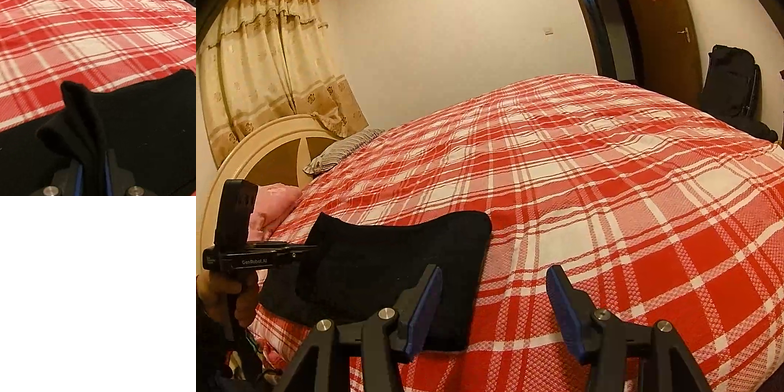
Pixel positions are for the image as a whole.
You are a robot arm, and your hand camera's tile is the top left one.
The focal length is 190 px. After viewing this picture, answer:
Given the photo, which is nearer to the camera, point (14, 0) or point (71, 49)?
point (71, 49)

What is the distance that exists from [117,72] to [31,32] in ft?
0.534

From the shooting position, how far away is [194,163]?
0.192 meters

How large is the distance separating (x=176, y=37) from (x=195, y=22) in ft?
0.559

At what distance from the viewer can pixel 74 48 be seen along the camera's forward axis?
290 millimetres

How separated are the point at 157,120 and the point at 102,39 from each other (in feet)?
0.574

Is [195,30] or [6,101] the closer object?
[6,101]

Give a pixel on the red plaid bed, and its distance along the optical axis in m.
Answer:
(4,24), 0.306 m

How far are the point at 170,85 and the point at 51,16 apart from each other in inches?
10.13

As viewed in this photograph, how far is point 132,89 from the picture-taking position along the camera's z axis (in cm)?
23.6

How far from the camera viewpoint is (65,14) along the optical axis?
36.2cm

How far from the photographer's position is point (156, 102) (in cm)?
23.1

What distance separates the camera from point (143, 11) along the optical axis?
1.544ft

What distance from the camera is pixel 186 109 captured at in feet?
0.760

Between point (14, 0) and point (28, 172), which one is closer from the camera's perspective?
point (28, 172)

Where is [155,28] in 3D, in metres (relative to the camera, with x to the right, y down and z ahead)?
(0.132, -0.160, 0.407)

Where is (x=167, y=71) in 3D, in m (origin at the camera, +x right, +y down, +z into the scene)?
(0.115, -0.045, 0.298)

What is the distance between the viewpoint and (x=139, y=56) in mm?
311
